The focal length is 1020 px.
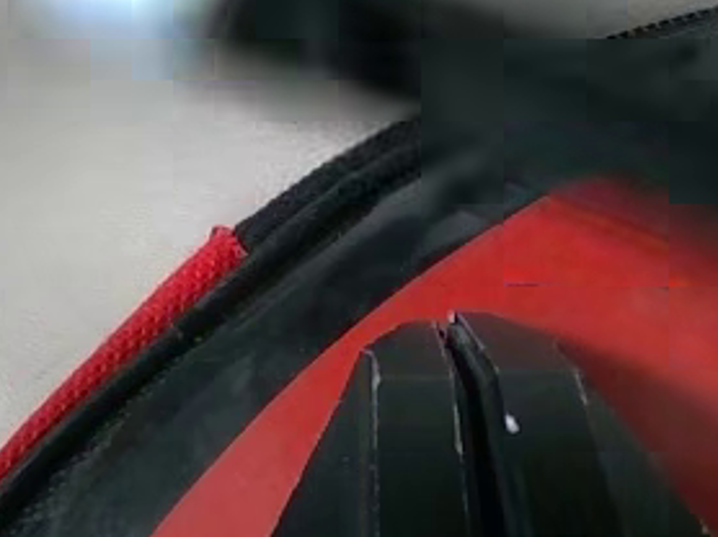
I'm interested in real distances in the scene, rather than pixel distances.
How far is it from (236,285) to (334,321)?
0.01 meters

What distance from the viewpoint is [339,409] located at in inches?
3.27

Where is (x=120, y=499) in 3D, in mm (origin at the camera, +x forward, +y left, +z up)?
(103, 24, -23)

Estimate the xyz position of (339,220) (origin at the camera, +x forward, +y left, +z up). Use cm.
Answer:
(11.7, 0.2, 0.6)

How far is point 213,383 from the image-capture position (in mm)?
109

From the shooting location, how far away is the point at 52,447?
106mm

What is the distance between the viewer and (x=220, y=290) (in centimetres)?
11.3

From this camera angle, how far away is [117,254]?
131 millimetres

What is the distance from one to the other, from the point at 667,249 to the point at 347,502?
5.4 cm

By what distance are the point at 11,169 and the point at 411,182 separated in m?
0.06

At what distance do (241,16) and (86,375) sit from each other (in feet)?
0.14

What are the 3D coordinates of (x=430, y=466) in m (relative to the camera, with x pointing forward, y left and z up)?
(0.073, -0.005, -0.014)

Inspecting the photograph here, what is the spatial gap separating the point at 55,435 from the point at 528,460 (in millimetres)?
55

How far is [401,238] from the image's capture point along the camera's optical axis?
0.379 ft

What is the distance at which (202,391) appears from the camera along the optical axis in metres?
0.11

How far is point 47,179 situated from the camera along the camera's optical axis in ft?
0.45

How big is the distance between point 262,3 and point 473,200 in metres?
0.04

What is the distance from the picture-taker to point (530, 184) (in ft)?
0.39
